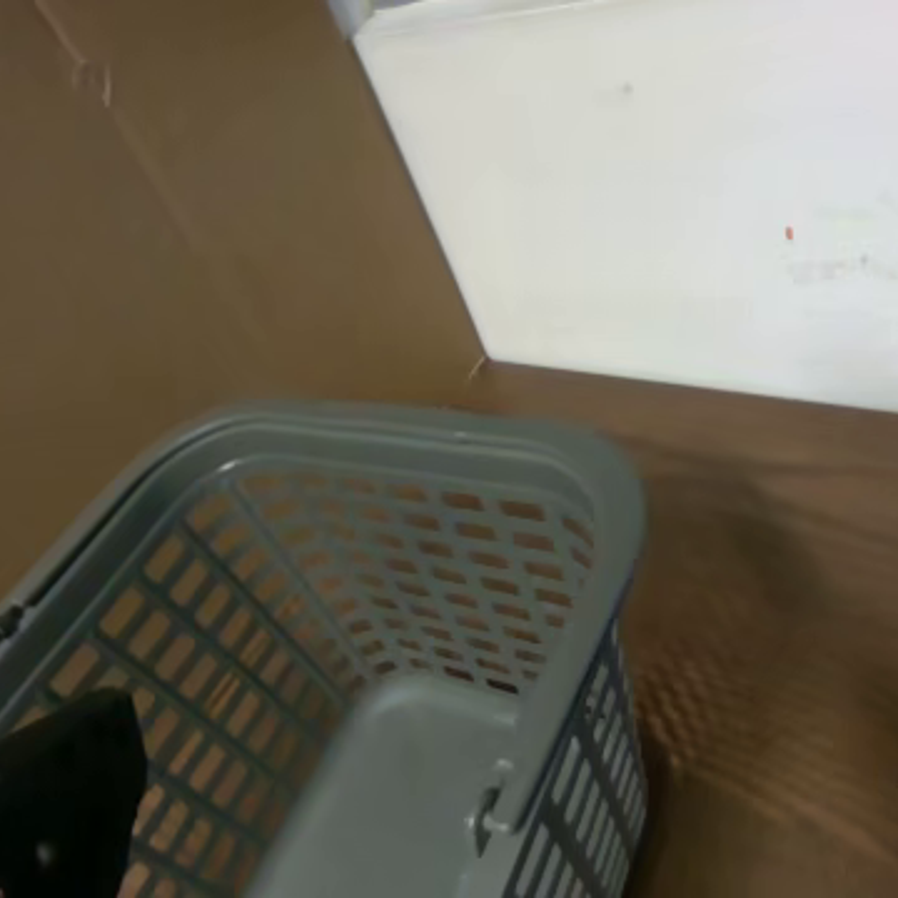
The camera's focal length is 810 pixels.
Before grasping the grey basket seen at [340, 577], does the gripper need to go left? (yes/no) yes
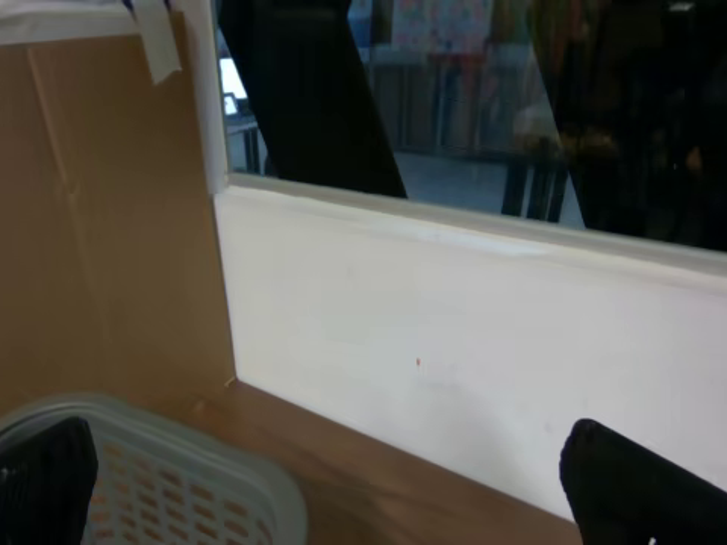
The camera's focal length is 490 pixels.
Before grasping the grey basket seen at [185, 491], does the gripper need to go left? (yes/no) yes
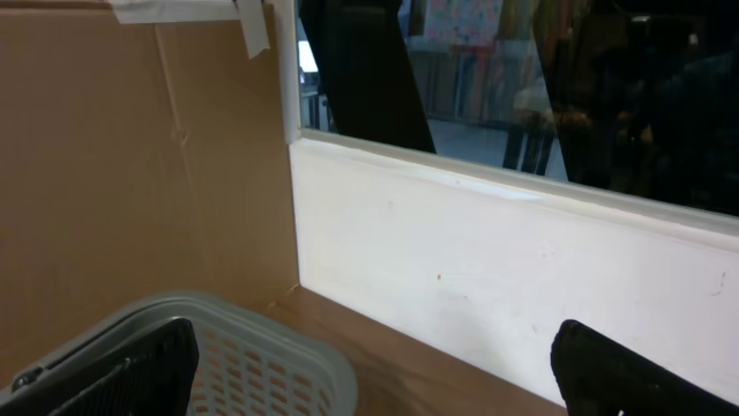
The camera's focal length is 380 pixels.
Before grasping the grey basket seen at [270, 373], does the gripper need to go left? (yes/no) yes
